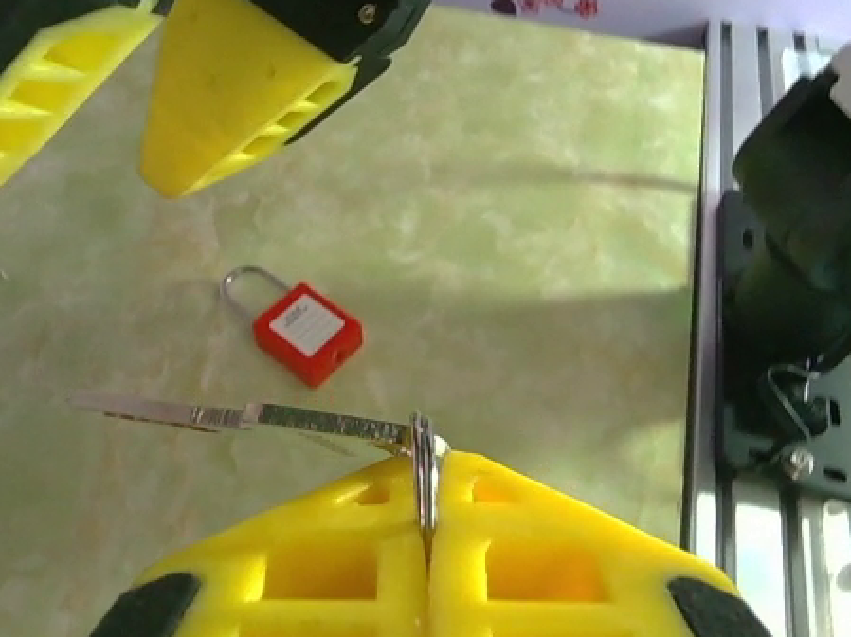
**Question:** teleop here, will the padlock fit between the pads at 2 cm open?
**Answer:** no

